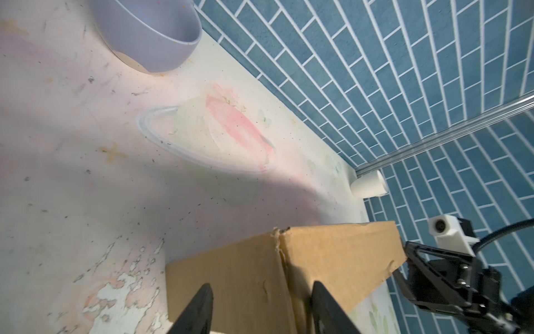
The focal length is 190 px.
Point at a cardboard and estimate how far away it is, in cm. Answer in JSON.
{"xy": [260, 273], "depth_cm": 9.6}
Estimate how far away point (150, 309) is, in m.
0.179
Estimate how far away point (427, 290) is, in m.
0.258
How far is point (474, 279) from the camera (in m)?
0.234
